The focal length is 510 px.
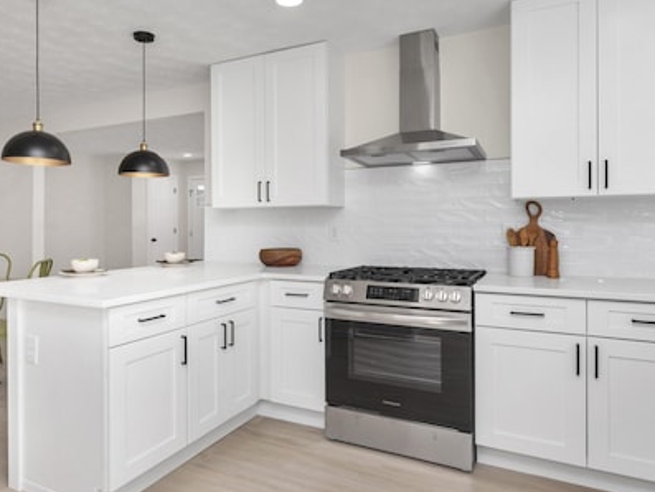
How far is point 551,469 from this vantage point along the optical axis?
272 cm

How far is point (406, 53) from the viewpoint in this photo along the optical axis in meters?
3.31

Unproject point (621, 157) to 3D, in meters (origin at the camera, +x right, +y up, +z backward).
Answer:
(1.46, 0.45, -2.70)

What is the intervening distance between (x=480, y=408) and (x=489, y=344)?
0.34m

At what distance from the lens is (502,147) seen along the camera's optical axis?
3.27m

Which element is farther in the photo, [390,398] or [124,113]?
[124,113]

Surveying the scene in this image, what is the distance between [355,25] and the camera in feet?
10.2

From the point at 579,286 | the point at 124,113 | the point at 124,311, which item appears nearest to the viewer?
the point at 124,311

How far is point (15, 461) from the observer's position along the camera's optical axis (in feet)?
7.61

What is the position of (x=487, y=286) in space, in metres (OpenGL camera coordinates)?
(0.80, -0.20, -2.69)

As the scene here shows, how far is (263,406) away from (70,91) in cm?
329

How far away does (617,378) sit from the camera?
2478mm

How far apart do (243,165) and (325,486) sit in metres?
2.16

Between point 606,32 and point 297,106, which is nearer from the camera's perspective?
point 606,32

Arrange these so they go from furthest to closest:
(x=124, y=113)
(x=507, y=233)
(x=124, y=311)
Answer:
1. (x=124, y=113)
2. (x=507, y=233)
3. (x=124, y=311)

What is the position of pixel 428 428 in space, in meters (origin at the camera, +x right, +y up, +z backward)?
(0.52, -0.95, -2.81)

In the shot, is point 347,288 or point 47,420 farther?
point 347,288

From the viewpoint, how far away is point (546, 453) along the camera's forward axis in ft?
8.67

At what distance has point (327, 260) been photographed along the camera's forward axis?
379 cm

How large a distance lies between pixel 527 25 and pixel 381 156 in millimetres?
1039

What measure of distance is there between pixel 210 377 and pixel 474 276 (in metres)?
1.58

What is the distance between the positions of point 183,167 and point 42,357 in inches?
275

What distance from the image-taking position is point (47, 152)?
267 cm
